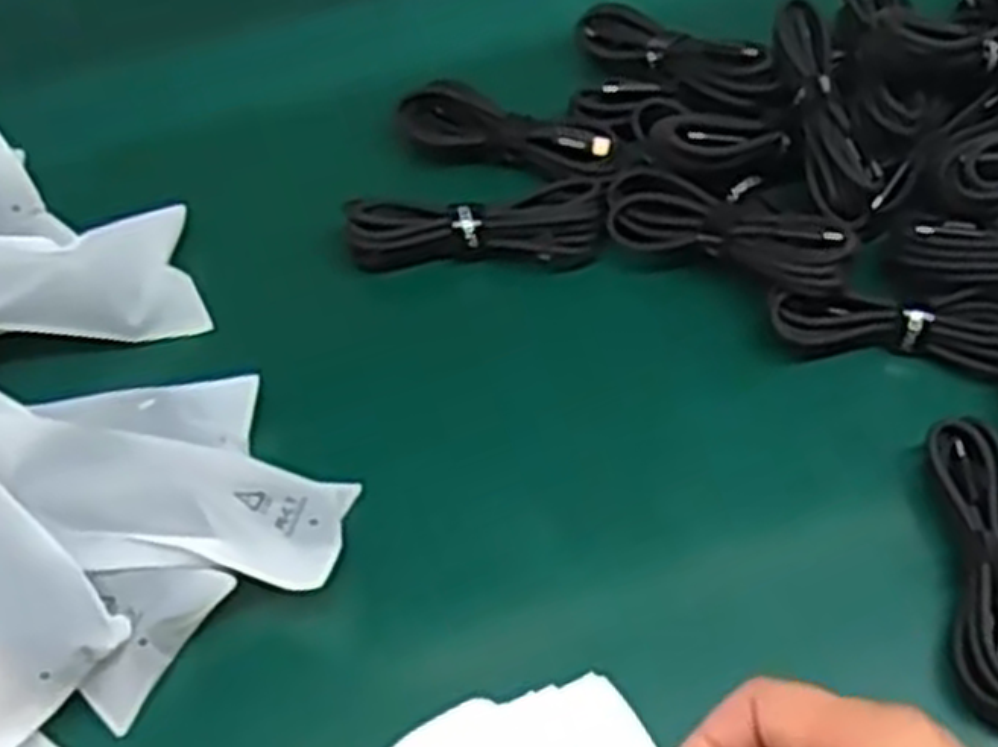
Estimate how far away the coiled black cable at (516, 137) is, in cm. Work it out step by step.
Edge pixels: (396, 111), (617, 155)
True span: about 10.3 cm
Apparent span = sqrt((617 - 396)^2 + (155 - 111)^2) = 225 px
Focal length: about 1160 px
Depth = focal length * true span / apparent span = 1160 * 10.3 / 225 = 53.1 cm
